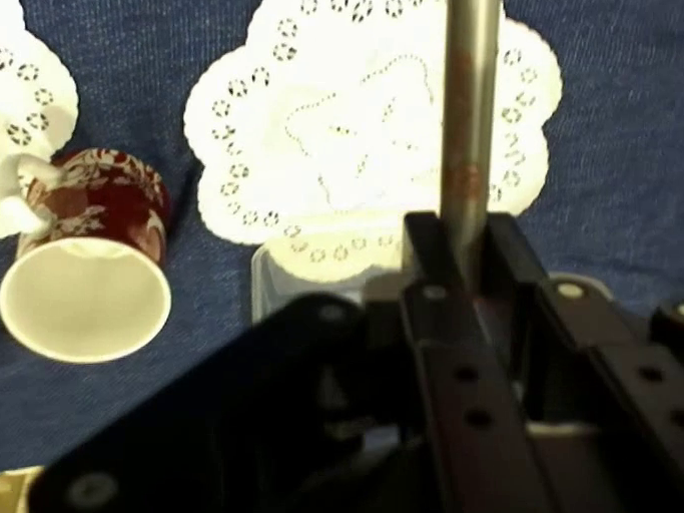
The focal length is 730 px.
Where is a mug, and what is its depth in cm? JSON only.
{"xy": [83, 295], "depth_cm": 42.6}
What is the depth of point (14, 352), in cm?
53.8
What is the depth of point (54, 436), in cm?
59.8
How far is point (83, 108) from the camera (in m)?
0.438
